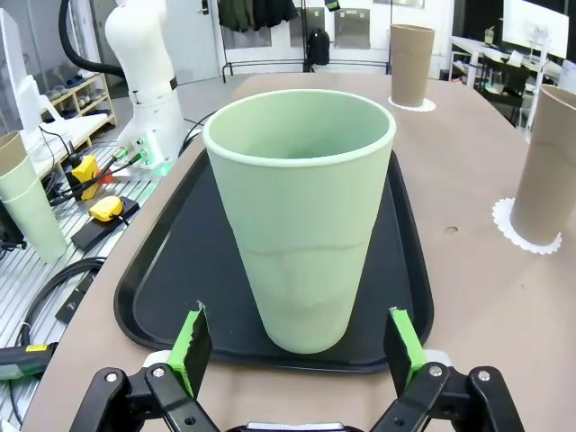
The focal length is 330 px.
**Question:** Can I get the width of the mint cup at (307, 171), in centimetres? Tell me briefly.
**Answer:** About 7.3 cm.

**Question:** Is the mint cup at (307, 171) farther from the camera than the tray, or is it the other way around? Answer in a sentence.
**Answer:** That would be the tray.

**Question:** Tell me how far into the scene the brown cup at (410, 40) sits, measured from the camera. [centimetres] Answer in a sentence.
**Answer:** I'd estimate 48.5 cm.

